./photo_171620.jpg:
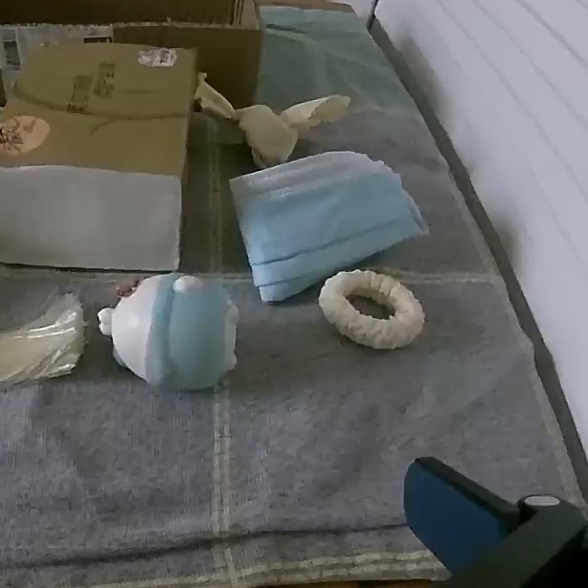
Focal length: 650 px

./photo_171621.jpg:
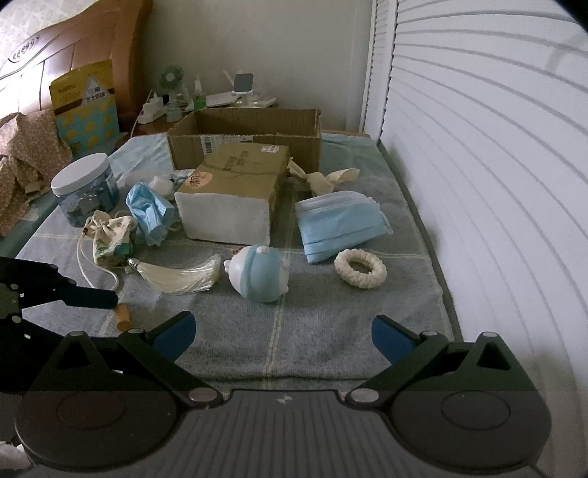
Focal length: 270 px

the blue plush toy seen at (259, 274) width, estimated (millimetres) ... 49
